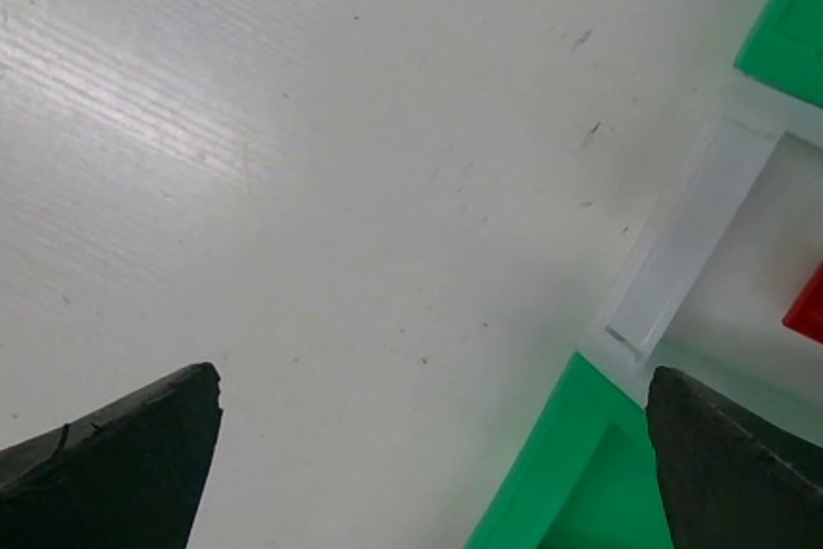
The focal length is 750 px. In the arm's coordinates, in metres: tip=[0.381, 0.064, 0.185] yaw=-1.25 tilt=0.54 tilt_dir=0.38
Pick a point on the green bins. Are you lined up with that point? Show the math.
Green bins: at (547, 485)
Spot straight below the gripper: (463, 198)
Error right in the picture: about 0.036 m
Error up in the picture: about -0.112 m
Picture right, in the arm's axes = (cos(yaw), sin(yaw)) = (cos(-1.25), sin(-1.25)) = (0.315, -0.949)
Picture up, in the arm's axes = (-sin(yaw), cos(yaw)) = (0.949, 0.315)
Move = error right * picture right + error up * picture up = 0.036 * (0.315, -0.949) + (-0.112) * (0.949, 0.315) = (-0.095, -0.069) m
New position = tip + move = (0.381, 0.064) + (-0.095, -0.069) = (0.286, -0.005) m
Length of the move = sqrt((-0.095)^2 + (-0.069)^2) = 0.117 m
Lined up (within 0.02 m)? 0.117 >= 0.02, so no
